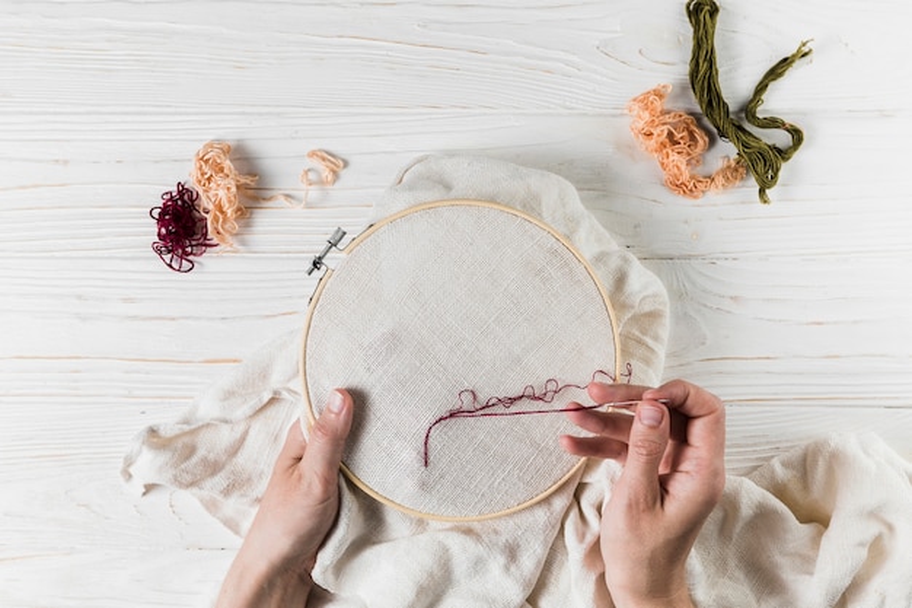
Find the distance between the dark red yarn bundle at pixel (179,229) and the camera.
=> Estimated at 693mm.
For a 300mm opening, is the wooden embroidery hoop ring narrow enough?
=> yes
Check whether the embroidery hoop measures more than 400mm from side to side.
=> no
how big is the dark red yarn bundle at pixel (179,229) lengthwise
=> I'd guess 55mm.
